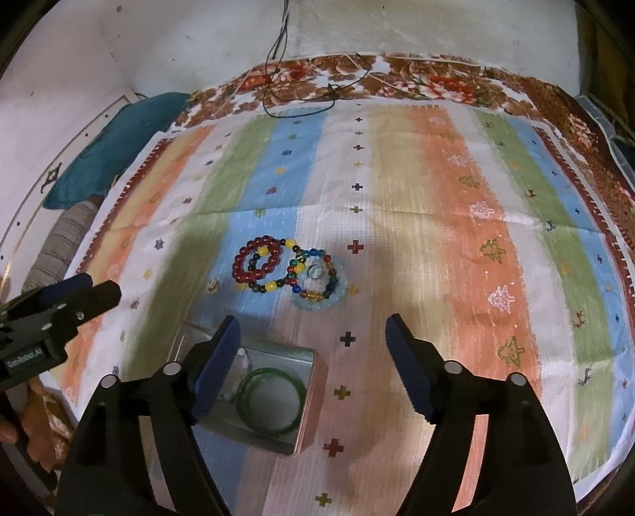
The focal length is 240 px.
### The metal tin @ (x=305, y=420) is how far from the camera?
0.159 m.

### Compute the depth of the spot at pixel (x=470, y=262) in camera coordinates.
0.264 m.

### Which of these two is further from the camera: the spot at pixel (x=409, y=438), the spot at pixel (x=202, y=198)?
The spot at pixel (x=202, y=198).

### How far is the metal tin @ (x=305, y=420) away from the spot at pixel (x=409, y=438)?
0.108 m.

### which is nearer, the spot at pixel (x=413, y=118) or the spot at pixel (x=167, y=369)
The spot at pixel (x=167, y=369).

